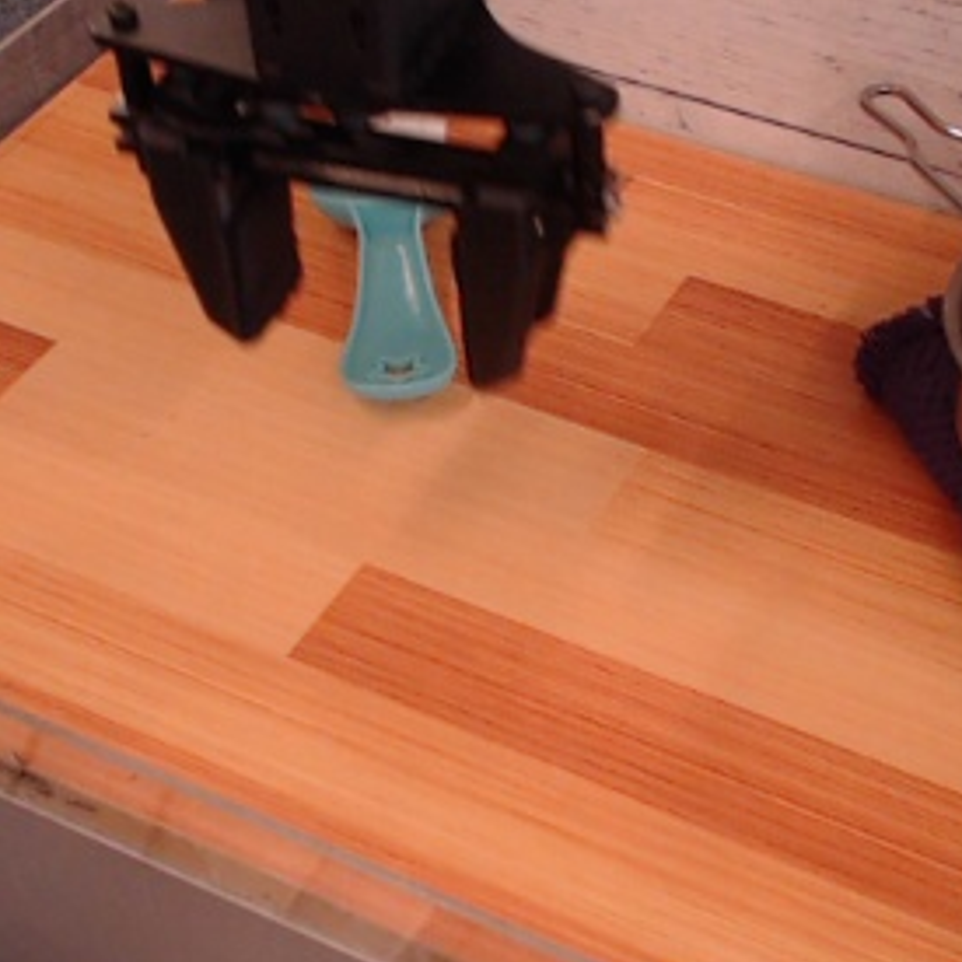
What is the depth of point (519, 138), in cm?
38.7
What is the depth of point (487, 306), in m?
0.401
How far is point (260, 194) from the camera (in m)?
0.425
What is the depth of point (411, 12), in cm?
37.7
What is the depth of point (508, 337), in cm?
40.6
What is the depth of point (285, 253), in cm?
44.2
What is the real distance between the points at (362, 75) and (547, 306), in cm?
7.0
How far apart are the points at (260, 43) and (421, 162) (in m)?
0.036
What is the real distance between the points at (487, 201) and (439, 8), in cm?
3.8
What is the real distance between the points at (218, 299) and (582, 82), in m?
0.092
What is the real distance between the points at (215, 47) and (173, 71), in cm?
1.8
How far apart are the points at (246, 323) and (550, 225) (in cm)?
7.5
